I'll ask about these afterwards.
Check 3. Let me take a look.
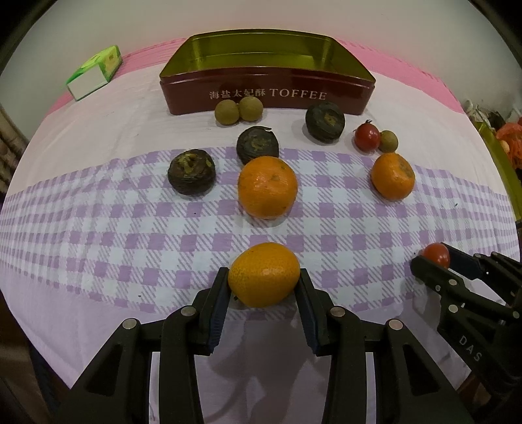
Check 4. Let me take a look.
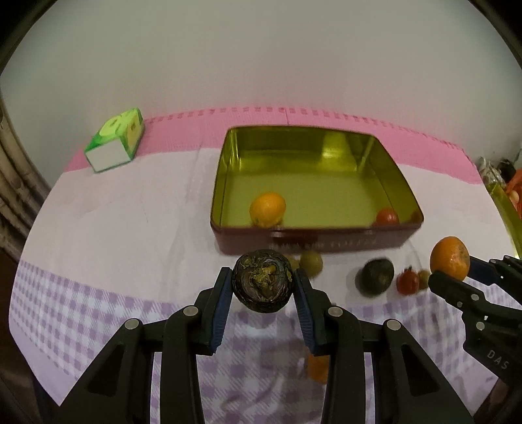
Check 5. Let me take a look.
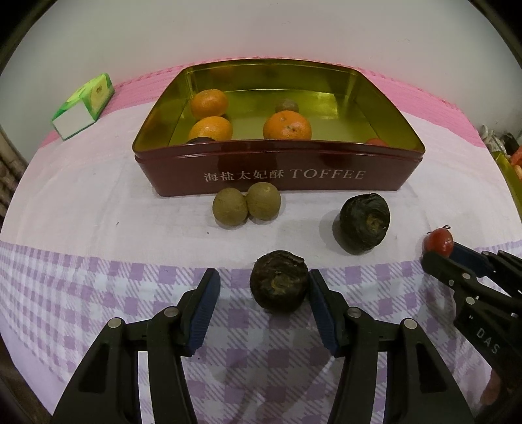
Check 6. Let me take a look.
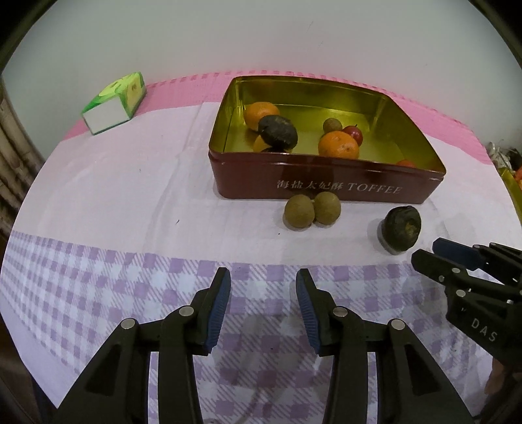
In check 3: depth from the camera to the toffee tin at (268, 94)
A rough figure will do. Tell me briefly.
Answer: Close to 18 centimeters.
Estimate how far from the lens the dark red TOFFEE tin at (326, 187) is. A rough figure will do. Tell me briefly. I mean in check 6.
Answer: Estimated at 16 centimeters.
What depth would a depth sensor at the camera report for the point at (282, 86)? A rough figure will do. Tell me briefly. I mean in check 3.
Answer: Depth: 17 centimeters.
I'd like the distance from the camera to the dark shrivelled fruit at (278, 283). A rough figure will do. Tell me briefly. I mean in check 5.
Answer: 10 centimeters from the camera.
